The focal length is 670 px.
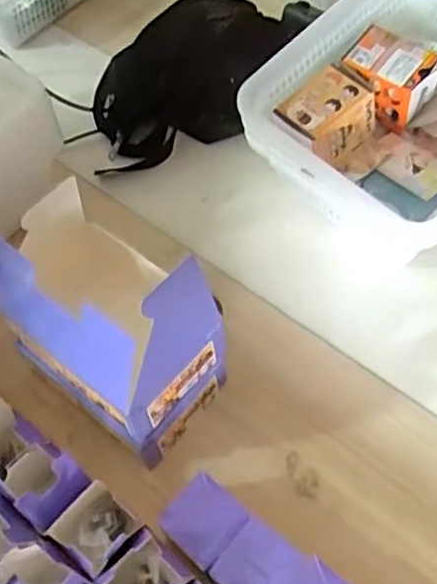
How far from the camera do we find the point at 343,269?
754 mm

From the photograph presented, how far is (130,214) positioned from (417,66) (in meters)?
0.383

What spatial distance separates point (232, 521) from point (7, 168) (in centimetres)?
45.6

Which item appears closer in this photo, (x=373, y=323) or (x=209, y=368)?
(x=209, y=368)

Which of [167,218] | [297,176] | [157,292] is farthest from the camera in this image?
[167,218]

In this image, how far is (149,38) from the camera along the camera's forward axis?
3.022 feet

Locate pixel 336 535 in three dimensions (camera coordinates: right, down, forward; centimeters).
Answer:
(10.9, 22.5, 62.5)

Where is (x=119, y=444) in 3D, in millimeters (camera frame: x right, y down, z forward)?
(-97, 150, 672)

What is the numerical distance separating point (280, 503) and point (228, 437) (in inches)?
3.14

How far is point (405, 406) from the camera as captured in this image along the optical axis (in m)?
0.663

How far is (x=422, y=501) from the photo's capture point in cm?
62.2

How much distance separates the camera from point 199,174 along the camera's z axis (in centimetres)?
86.7

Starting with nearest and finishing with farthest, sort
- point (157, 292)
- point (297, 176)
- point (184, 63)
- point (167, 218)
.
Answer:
1. point (157, 292)
2. point (297, 176)
3. point (167, 218)
4. point (184, 63)

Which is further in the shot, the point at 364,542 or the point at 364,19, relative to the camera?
the point at 364,19

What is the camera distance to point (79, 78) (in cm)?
100.9

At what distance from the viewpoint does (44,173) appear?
2.641 feet

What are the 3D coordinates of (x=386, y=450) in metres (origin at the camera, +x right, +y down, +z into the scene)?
(0.163, 0.152, 0.646)

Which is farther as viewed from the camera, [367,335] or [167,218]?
[167,218]

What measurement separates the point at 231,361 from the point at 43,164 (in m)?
0.327

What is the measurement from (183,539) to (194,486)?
0.151ft

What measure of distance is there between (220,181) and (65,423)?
1.131ft

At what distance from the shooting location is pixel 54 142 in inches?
30.96

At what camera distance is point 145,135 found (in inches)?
35.64
